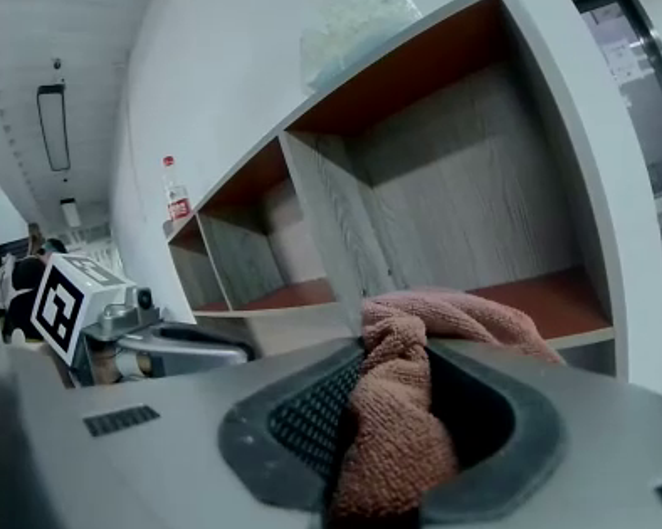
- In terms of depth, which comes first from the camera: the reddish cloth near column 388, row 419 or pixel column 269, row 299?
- the reddish cloth near column 388, row 419
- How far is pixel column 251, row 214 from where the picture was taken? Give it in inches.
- 22.2 inches
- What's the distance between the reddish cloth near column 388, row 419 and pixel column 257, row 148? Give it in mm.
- 318 millimetres
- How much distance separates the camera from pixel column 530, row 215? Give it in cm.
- 23.5 centimetres
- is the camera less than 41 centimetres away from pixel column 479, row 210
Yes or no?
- yes
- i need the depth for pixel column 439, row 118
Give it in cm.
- 26.3 centimetres
